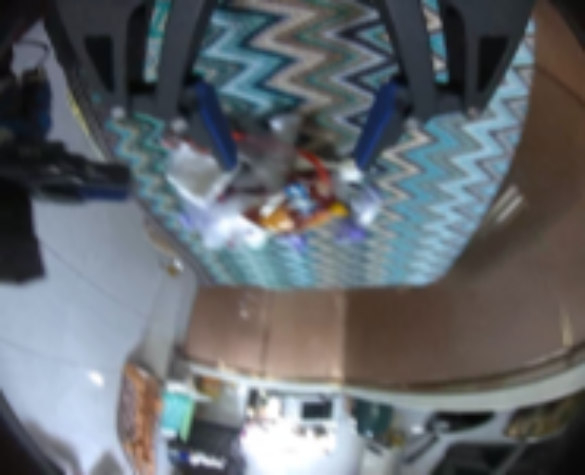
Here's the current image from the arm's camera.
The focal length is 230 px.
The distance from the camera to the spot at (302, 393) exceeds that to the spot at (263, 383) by 0.376 meters.
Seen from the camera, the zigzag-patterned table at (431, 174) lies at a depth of 0.229 meters.
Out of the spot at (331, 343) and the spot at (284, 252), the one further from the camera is the spot at (331, 343).
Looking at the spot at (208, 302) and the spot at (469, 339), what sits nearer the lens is the spot at (469, 339).
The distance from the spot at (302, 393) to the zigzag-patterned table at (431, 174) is 1.728 meters.
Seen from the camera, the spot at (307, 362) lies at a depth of 1.082 meters.
